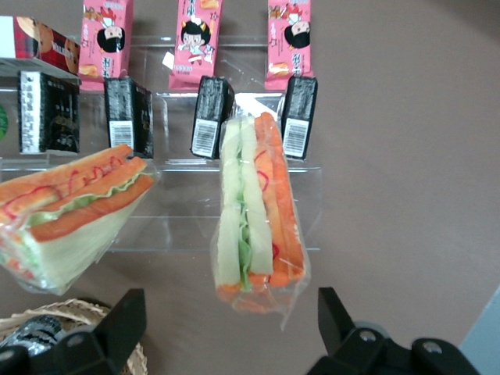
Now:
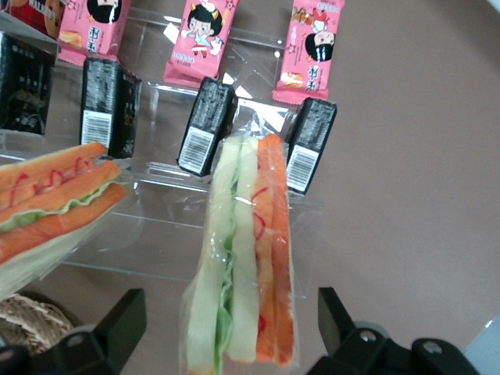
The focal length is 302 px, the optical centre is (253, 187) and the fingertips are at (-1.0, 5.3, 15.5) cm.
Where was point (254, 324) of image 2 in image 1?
[269, 249]
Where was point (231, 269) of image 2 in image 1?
[245, 213]
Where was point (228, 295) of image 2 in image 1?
[246, 232]
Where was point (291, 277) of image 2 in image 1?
[295, 214]
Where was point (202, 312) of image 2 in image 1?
[226, 245]
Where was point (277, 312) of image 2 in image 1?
[287, 240]
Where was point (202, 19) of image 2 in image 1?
[193, 32]
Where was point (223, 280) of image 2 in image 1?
[240, 221]
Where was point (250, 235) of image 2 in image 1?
[257, 187]
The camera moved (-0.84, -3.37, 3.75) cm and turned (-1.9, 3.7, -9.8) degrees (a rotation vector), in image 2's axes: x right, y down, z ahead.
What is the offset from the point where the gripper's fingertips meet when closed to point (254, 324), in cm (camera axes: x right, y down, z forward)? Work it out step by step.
Match in image 1: (269, 249)
Lens distortion: small
Without the rotation = (269, 249) rotated by (1.9, -3.7, 9.8) degrees = (240, 239)
Disparity in y = 239 - 324 = -85 px
Pixels from centre = 239 - 187 = 52 px
Depth = (focal length · move down - pixels from centre · move ahead) / disparity = (302 · (-3.37) - 52 · 3.75) / (-85) = (-1017.74 - 195) / (-85) = -1212.74 / (-85) = 14.3 cm
Right of the camera = (x - centre x) · depth / focal length = (254 - 253) · 14.3 / 302 = 0.0 cm
Down from the camera = (y - centre y) · depth / focal length = (324 - 187) · 14.3 / 302 = 6.5 cm
From the fingertips = (right, down, depth) - fingertips = (0.0, 6.5, 14.3) - (-1.0, 5.3, 15.5) = (1.0, 1.2, -1.2) cm
If I closed now, would that point be between the fingertips? maybe
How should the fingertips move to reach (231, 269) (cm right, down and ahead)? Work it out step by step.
Match in image 1: (245, 213)
Lens distortion: small
Without the rotation = (245, 213) rotated by (1.9, -3.7, 9.8) degrees = (222, 200)
Disparity in y = 200 - 269 = -69 px
Pixels from centre = 200 - 187 = 13 px
Depth = (focal length · move down - pixels from centre · move ahead) / disparity = (302 · (-3.37) - 13 · 3.75) / (-69) = (-1017.74 - 48.75) / (-69) = -1066.49 / (-69) = 15.5 cm
Right of the camera = (x - centre x) · depth / focal length = (231 - 253) · 15.5 / 302 = -1.1 cm
Down from the camera = (y - centre y) · depth / focal length = (269 - 187) · 15.5 / 302 = 4.2 cm
From the fingertips = (right, down, depth) - fingertips = (-1.1, 4.2, 15.5) - (-1.0, 5.3, 15.5) = (-0.1, -1.1, 0.0) cm
If I closed now, would that point be between the fingertips? maybe
